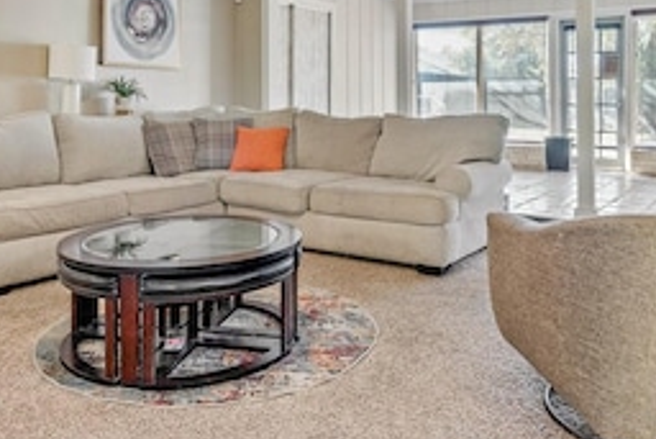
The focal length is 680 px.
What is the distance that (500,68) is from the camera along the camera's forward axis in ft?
30.4

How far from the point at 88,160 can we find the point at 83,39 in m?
1.34

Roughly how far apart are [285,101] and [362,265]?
3.13 m

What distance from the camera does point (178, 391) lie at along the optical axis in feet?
8.21

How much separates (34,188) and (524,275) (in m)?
3.13

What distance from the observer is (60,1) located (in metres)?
5.01

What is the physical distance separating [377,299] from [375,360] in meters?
0.78

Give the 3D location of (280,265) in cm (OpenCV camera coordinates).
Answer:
(-18, 15, 266)

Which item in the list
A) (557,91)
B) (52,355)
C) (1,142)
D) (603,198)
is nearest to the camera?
(52,355)

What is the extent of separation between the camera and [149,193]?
4.23 m

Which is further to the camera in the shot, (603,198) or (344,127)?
(603,198)

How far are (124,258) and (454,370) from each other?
1.30m

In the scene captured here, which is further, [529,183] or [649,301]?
[529,183]

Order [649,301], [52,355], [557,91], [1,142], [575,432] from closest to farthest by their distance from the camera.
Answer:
[649,301] → [575,432] → [52,355] → [1,142] → [557,91]

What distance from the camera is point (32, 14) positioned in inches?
191

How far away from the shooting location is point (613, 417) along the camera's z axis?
6.38 ft

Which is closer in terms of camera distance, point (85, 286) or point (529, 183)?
point (85, 286)

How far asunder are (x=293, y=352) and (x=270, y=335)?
19 centimetres

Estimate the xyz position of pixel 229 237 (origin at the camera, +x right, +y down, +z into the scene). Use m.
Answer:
(-0.41, 0.05, 2.90)

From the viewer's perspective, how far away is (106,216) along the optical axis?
13.0 ft

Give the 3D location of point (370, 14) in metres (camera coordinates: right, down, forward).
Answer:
(0.53, -2.62, 8.22)

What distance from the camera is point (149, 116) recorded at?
4.96m

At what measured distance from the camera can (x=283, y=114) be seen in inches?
209
